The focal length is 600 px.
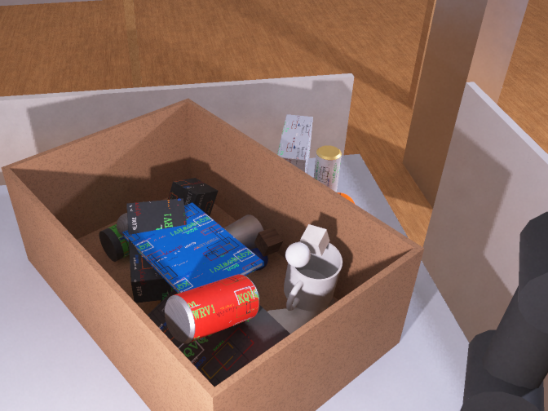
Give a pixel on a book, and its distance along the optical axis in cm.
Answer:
(194, 252), 96.1 cm

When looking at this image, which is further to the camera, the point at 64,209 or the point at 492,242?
the point at 492,242

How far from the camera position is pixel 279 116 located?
154.7 cm

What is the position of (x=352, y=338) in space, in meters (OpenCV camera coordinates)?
(0.116, 0.197, 0.889)

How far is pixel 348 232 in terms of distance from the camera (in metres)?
1.01

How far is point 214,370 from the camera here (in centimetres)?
84.1

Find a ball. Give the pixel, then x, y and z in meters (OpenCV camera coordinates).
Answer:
(298, 254), at (0.037, 0.077, 0.938)

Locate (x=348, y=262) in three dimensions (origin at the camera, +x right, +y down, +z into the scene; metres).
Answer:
(0.129, 0.098, 1.042)

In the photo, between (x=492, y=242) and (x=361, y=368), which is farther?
(x=492, y=242)

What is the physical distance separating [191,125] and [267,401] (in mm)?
654

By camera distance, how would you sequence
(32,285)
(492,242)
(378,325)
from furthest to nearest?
(492,242) → (32,285) → (378,325)

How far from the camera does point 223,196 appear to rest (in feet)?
4.20

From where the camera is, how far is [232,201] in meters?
1.26

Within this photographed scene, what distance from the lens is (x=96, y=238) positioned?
1214mm

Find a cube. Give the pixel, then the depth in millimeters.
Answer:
(268, 241), 1118 millimeters

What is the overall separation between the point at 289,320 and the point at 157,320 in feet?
0.70

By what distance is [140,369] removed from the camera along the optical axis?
86.8cm

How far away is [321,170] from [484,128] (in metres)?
0.42

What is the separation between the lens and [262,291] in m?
1.12

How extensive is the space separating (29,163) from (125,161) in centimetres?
20.0

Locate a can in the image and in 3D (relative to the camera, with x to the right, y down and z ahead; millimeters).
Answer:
[211, 308], at (-82, 136, 787)
